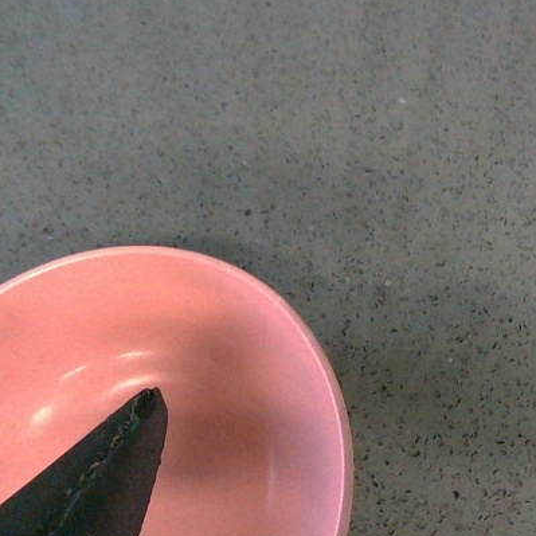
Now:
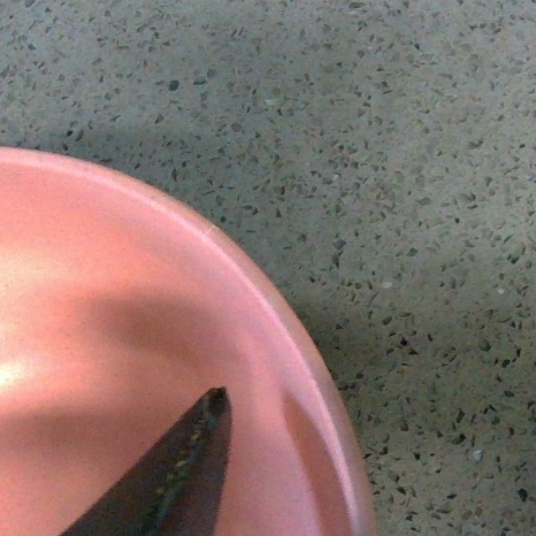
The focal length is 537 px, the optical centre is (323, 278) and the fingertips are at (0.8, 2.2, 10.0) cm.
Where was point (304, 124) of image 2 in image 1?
[329, 243]
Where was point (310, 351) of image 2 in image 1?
[328, 368]
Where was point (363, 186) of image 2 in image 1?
[365, 285]
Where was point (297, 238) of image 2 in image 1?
[319, 315]
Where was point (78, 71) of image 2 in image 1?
[188, 199]
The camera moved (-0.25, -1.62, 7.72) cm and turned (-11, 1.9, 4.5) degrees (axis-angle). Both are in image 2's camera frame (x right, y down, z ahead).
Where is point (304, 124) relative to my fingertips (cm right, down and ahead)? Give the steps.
Match in image 1: (329, 243)
Lens distortion: small, but there's too little parallax to triangulate reliably
Depth ~ 15.4 cm
Right of the camera = (x - centre x) * depth / focal length = (304 - 323) * 15.4 / 537 = -0.5 cm
Down from the camera = (y - centre y) * depth / focal length = (124 - 278) * 15.4 / 537 = -4.4 cm
Offset = (right, down, depth) - fingertips = (-0.5, -4.4, 15.4) - (0.8, 2.2, 10.0) = (-1.3, -6.6, 5.4) cm
Between the fingers? no
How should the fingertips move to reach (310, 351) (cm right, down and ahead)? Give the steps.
Match in image 1: (328, 368)
Lens distortion: small
With the camera's turn undone = (328, 368) rotated by (11, -1.9, -4.5) degrees = (313, 264)
Shift in y = 264 - 351 = -87 px
Pixels from centre = 264 - 278 = -14 px
Depth = (focal length * move down - pixels from centre * move ahead) / shift = (537 * (-1.62) - (-14) * 7.72) / (-87) = (-869.94 - (-108.08)) / (-87) = -761.86 / (-87) = 8.8 cm
Right of the camera = (x - centre x) * depth / focal length = (310 - 323) * 8.8 / 537 = -0.2 cm
Down from the camera = (y - centre y) * depth / focal length = (351 - 278) * 8.8 / 537 = 1.2 cm
Offset = (right, down, depth) - fingertips = (-0.2, 1.2, 8.8) - (0.8, 2.2, 10.0) = (-1.0, -1.0, -1.2) cm
Between the fingers? maybe
